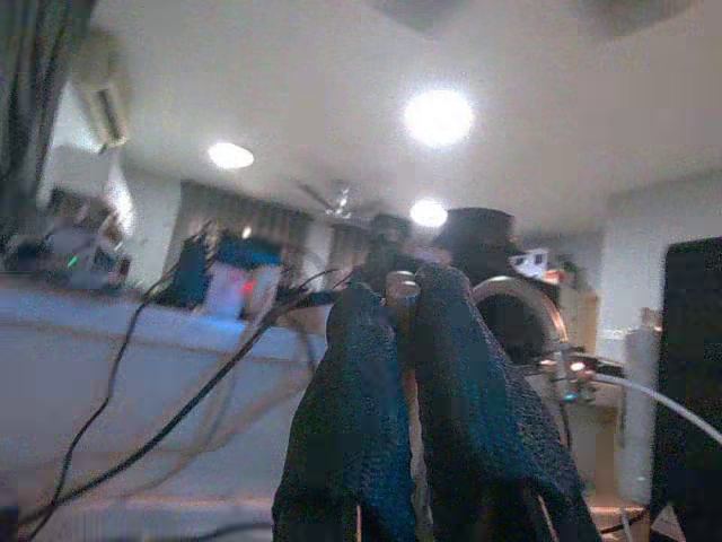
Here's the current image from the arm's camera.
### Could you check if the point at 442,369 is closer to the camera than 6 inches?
yes

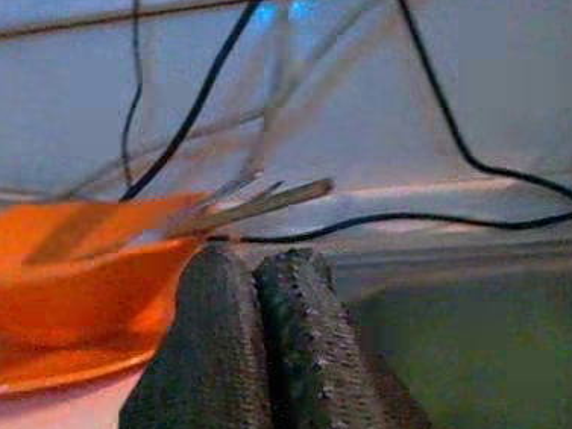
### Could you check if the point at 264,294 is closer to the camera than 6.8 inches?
yes

